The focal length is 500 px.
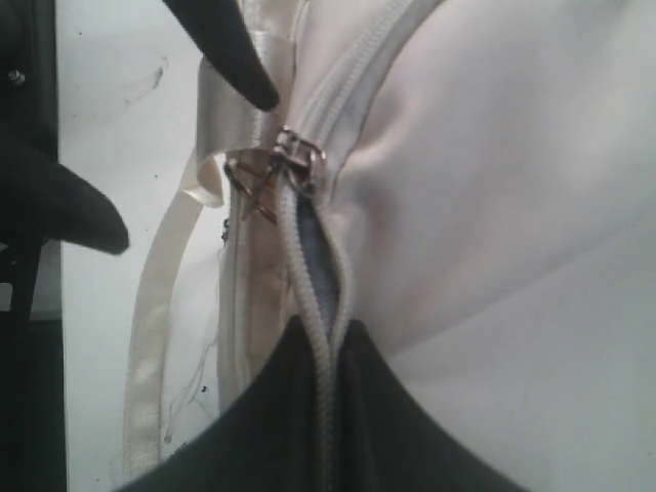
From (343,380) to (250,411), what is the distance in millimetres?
19

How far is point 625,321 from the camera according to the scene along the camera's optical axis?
26.9 cm

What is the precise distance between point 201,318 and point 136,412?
57 mm

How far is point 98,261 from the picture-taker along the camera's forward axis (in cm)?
30.0

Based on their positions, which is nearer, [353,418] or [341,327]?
[353,418]

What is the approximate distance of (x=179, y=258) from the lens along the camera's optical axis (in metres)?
0.30

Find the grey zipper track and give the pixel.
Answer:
(300, 257)

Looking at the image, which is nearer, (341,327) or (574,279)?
(341,327)

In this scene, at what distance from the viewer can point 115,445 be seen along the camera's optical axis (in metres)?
0.27

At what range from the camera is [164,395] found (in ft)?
0.90

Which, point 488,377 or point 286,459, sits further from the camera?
point 488,377

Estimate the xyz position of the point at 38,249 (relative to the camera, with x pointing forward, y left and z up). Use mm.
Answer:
(306, 173, -15)

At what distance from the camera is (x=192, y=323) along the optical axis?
0.938ft

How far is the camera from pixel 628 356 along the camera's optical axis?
0.27 meters

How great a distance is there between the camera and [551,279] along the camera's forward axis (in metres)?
0.28

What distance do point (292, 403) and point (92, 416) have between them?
24.0 centimetres

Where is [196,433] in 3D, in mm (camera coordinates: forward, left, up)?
(266, 68, -109)
